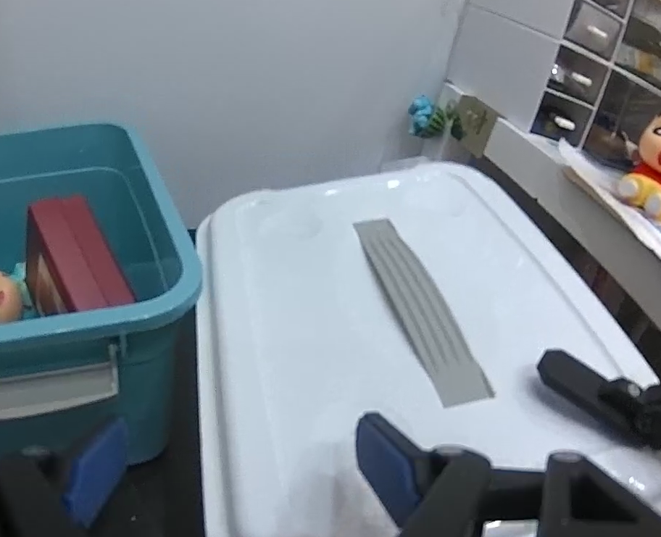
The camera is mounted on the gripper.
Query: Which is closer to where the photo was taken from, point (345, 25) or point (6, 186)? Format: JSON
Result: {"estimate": "point (6, 186)"}
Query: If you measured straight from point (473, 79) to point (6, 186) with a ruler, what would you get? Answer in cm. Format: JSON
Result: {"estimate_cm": 42.5}
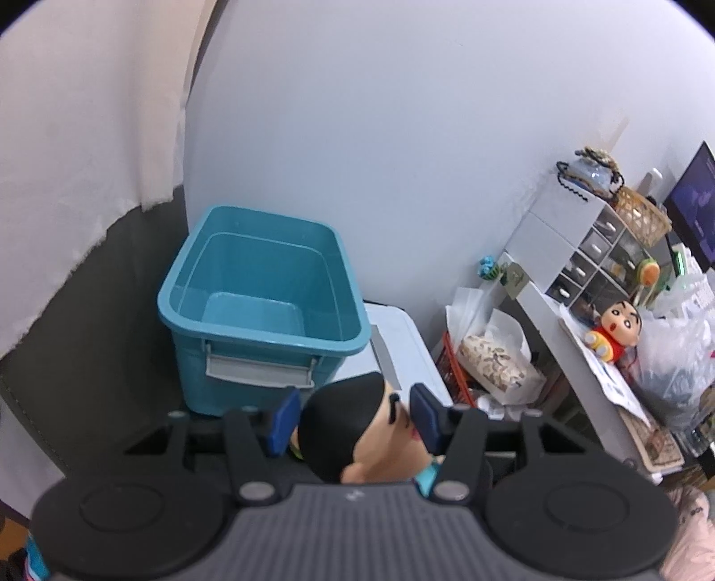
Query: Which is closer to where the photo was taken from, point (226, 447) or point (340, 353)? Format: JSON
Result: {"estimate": "point (226, 447)"}
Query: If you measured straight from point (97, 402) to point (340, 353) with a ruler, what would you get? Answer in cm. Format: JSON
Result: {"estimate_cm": 20.3}
